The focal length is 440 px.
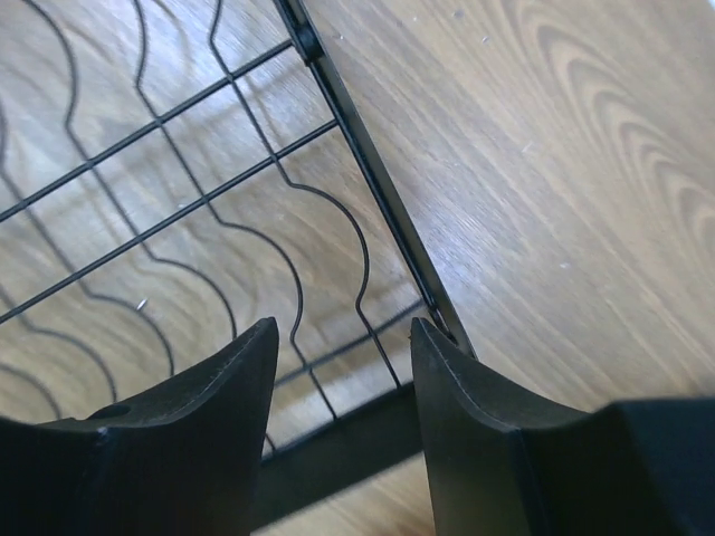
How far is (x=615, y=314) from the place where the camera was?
23.3cm

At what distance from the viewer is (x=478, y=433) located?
6.4 cm

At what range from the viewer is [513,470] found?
0.05 metres

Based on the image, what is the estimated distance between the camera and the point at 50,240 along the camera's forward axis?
0.710 feet

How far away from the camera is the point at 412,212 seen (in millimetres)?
217

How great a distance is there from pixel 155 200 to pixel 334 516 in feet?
0.68

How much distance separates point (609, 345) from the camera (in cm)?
23.8

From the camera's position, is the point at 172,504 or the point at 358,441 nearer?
the point at 172,504

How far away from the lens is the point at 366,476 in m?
0.24

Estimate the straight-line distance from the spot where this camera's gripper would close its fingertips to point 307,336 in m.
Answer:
0.09

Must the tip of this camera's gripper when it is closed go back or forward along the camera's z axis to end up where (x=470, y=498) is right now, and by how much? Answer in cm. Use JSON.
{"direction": "back", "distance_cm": 7.8}

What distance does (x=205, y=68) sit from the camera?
19.9cm

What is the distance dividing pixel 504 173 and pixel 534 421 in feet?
0.56

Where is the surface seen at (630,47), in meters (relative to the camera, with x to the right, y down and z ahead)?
(0.125, -0.103, 0.201)

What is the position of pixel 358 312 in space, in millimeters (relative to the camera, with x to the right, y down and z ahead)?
(-1, 22, 229)

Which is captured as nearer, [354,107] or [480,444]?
[480,444]

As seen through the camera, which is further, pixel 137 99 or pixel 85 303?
pixel 85 303

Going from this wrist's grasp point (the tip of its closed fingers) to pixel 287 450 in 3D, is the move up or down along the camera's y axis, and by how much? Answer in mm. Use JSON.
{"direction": "down", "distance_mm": 83}

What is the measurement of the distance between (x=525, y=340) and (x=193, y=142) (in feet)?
0.65

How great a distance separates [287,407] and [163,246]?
0.354 feet

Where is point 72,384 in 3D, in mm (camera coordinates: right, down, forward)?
(-157, 62, 236)

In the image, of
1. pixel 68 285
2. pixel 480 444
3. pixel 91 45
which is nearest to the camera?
pixel 480 444

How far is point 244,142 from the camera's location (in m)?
0.21

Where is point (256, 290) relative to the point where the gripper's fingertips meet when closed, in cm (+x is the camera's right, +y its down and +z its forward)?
(-4.7, -0.9, 7.6)

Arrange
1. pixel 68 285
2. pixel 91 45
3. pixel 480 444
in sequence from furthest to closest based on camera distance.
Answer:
pixel 68 285
pixel 91 45
pixel 480 444

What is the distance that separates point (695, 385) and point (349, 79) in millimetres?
252

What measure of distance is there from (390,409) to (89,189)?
191 millimetres
